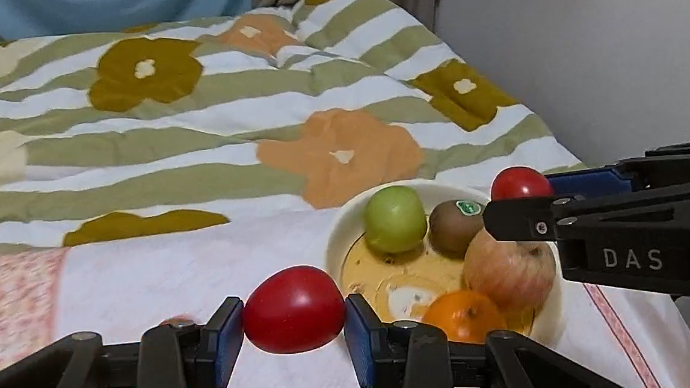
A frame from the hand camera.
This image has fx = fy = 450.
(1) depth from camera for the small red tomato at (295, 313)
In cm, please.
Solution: 13.9
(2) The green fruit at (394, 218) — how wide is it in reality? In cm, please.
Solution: 5.0
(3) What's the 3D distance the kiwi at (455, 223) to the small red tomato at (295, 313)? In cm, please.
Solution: 24.4
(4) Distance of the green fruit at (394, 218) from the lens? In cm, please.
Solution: 33.9
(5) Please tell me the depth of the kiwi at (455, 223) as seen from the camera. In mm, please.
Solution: 346
